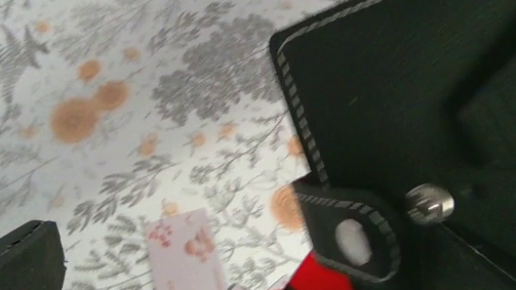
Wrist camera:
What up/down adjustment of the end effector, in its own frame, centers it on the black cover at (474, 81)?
up by 1.2 inches
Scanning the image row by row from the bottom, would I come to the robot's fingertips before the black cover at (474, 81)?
yes
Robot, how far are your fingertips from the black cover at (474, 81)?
roughly 2.5 inches
